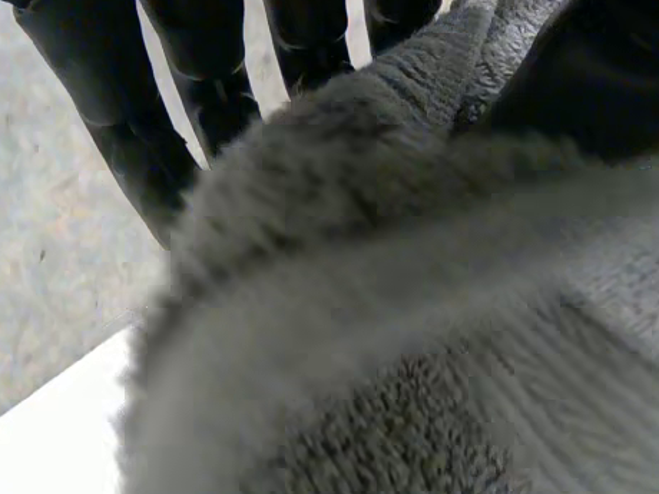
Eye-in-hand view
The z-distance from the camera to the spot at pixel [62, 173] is 54.5 centimeters.
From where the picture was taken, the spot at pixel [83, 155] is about 55.5 centimeters away.
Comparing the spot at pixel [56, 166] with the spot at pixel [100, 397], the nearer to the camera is the spot at pixel [100, 397].
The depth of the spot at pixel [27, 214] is 53.1 centimeters.
